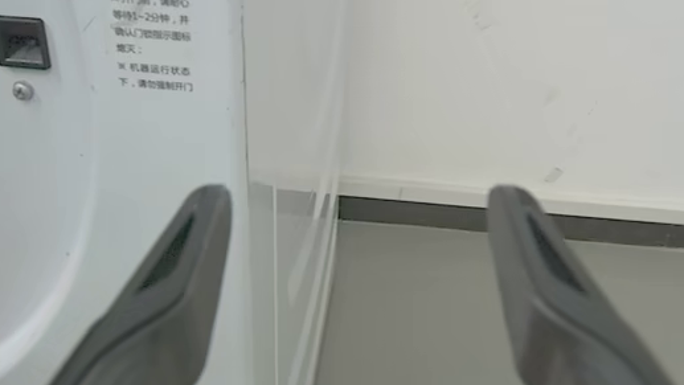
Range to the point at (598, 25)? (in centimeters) 83.2 centimeters
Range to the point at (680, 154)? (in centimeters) 90.9 centimeters
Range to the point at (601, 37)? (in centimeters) 83.9 centimeters
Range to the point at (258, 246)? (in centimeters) 32.2 centimeters
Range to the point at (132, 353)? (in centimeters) 7.9 centimeters
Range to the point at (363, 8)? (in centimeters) 85.9 centimeters
